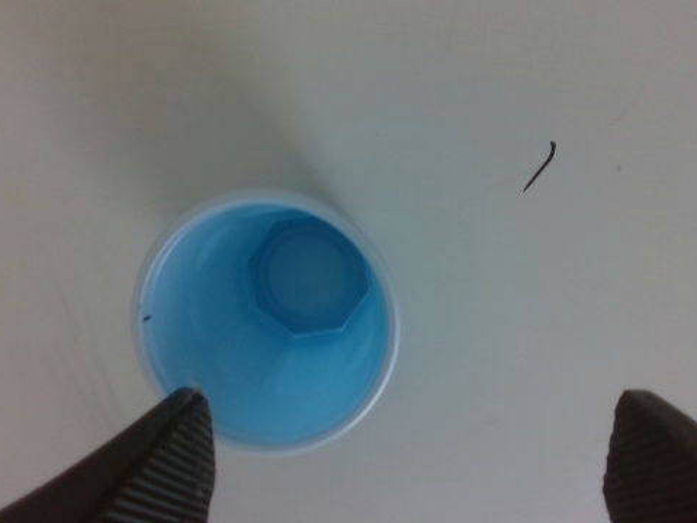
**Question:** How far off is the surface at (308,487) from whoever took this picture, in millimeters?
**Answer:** 259

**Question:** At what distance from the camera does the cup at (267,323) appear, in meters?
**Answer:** 0.242

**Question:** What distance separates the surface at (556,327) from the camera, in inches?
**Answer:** 9.6

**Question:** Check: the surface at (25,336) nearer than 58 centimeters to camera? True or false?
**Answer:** true

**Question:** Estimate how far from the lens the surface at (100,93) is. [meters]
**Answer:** 0.246

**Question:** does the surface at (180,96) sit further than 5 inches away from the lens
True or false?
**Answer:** true

